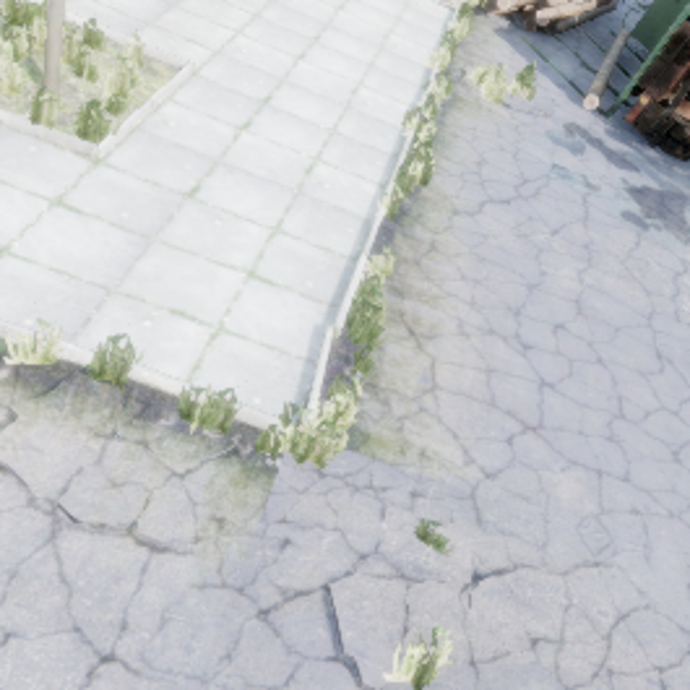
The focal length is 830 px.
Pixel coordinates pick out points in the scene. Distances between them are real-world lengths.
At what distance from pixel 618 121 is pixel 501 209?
20.7 ft

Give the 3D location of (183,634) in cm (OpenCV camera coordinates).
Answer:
(-105, 197, 579)

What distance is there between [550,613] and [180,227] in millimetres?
5556

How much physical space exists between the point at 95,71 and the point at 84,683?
799cm

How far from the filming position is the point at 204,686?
5.54 metres

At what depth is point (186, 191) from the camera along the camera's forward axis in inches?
392

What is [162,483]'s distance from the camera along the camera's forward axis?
22.1ft

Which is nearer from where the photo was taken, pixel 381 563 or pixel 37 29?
pixel 381 563

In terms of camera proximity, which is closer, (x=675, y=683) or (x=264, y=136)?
(x=675, y=683)

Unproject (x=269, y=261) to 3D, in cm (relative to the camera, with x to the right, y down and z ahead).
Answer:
(-75, -88, 938)

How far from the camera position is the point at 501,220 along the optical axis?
11.8 meters

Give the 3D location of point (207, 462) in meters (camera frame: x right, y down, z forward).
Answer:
(-1.07, 0.97, 7.00)

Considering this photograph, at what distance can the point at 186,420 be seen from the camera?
7271 millimetres

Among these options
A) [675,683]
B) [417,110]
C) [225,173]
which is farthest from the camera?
[417,110]

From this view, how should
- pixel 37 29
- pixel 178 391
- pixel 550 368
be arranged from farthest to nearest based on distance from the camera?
pixel 37 29, pixel 550 368, pixel 178 391

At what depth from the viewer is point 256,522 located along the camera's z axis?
21.8 feet

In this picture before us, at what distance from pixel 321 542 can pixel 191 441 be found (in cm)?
136

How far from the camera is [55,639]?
5.57 m

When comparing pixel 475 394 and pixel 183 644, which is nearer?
pixel 183 644

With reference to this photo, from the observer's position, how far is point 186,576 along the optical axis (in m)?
6.14

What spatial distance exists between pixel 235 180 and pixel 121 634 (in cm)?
611

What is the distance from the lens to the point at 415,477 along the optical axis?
7.47 metres

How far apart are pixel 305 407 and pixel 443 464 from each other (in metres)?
1.38
